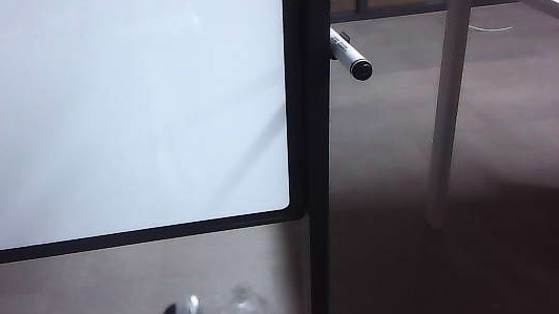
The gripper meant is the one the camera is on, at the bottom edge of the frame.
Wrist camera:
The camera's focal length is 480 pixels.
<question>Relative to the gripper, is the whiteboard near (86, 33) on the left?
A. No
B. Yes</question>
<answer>B</answer>
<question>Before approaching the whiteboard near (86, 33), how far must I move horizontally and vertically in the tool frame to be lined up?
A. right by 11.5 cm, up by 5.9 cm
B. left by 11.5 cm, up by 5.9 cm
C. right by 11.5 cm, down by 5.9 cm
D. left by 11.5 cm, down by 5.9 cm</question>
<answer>D</answer>
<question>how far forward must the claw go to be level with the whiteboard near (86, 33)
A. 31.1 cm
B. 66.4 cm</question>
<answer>A</answer>
